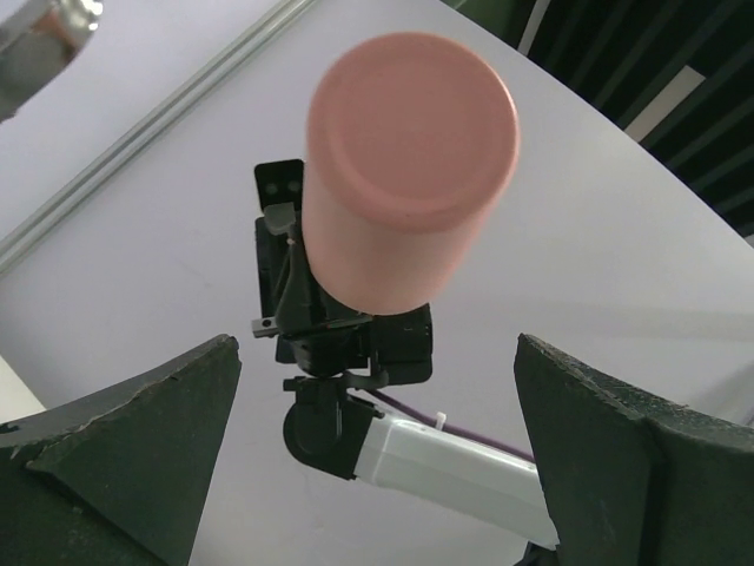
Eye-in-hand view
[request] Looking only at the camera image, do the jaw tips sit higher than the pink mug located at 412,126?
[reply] no
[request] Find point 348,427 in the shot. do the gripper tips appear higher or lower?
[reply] higher
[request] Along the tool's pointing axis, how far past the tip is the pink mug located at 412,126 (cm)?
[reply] 3.6 centimeters
